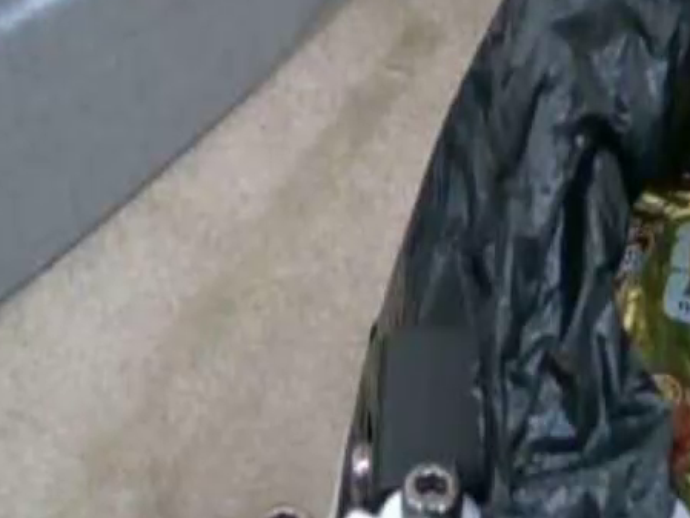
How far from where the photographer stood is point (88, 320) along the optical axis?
0.616 metres

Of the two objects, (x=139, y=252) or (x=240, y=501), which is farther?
(x=139, y=252)

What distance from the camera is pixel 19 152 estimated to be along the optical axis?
0.580 metres

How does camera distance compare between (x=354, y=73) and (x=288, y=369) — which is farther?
(x=354, y=73)

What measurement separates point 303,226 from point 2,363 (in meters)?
0.253

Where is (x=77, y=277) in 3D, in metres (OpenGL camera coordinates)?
(-0.217, -0.012, -0.640)

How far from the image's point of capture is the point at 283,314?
62.5cm

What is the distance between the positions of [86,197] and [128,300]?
7.5cm

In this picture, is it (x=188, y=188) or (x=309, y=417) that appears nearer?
(x=309, y=417)

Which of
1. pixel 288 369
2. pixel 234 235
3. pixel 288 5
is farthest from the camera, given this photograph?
pixel 288 5

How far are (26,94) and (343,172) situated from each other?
0.275 meters

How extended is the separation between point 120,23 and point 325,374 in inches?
10.15

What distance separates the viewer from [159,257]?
655 millimetres

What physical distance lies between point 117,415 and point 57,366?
0.201 ft

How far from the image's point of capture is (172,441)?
555 mm

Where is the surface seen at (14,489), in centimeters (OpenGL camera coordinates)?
(-22.6, -12.0, -53.3)

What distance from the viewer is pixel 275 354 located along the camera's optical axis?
1.972 feet

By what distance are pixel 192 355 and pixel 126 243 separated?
11.4 cm

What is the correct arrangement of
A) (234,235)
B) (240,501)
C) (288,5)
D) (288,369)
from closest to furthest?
(240,501), (288,369), (234,235), (288,5)

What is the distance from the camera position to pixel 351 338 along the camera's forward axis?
0.611 m

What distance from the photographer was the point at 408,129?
76.1 cm

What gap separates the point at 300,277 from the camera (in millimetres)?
647

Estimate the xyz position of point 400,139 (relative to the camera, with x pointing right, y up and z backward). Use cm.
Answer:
(5.7, 8.9, -75.1)
